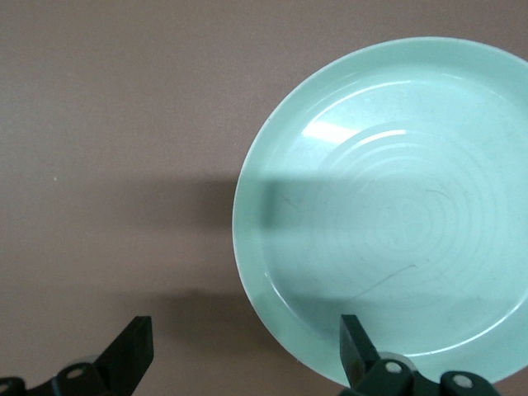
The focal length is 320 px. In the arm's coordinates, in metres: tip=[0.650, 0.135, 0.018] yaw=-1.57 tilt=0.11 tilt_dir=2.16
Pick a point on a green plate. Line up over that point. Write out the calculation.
Green plate: pixel (380, 210)
Spot straight below the gripper: (251, 305)
Error right in the image ≈ 0.072 m
Error up in the image ≈ 0.054 m
Image right, in the arm's axes = (cos(yaw), sin(yaw)) = (cos(-1.57), sin(-1.57)) = (0.001, -1.000)
Image up, in the arm's axes = (-sin(yaw), cos(yaw)) = (1.000, 0.001)
Move = error right · image right + error up · image up = 0.072 · (0.001, -1.000) + 0.054 · (1.000, 0.001) = (0.054, -0.072) m
Goal = tip + move = (0.650, 0.135) + (0.054, -0.072) = (0.704, 0.063) m
Length of the move = √(0.054² + (-0.072)²) = 0.090 m
Lined up before the move (within 0.02 m)? 0.090 ≥ 0.02, so no
